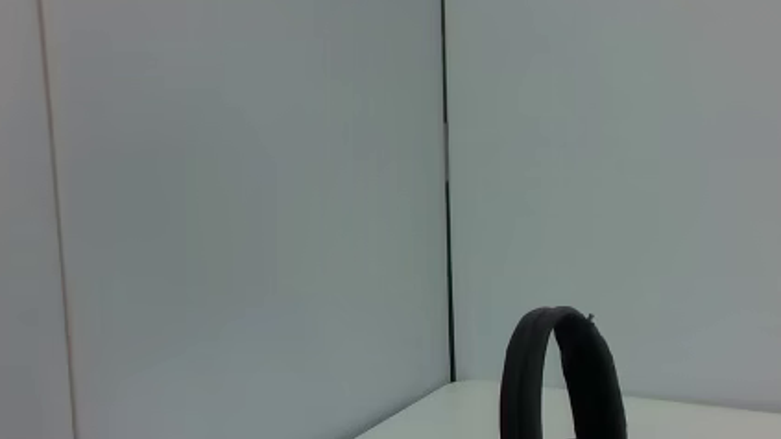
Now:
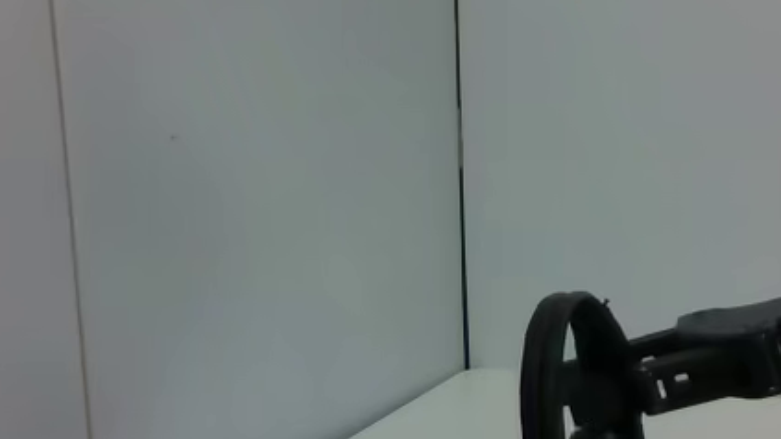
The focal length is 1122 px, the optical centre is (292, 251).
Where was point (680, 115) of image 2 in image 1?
[663, 130]
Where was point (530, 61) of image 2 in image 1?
[516, 76]
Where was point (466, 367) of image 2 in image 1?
[451, 380]
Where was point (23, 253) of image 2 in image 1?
[10, 265]
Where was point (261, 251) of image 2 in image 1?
[248, 264]
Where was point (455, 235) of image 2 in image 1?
[441, 247]
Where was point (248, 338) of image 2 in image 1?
[234, 350]
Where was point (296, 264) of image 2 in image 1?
[282, 276]
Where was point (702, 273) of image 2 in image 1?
[685, 287]
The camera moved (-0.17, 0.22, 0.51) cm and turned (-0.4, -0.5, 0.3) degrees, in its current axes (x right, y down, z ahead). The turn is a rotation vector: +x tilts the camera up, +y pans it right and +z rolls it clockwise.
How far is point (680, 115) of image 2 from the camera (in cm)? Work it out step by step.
In image 1: (663, 130)
Lens distortion: small
Without the rotation = (663, 130) rotated by (0.4, 0.5, -0.3) degrees = (674, 120)
Disparity in x = 674 - 680 = -6 px, too small to triangulate
Estimated depth ≈ 75.9 cm
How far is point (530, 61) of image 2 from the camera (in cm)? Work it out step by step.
In image 1: (516, 76)
Lens distortion: small
Without the rotation = (516, 76) rotated by (0.4, 0.5, -0.3) degrees = (526, 66)
Disparity in y = 66 - 61 = 5 px, too small to triangulate
Estimated depth ≈ 80.6 cm
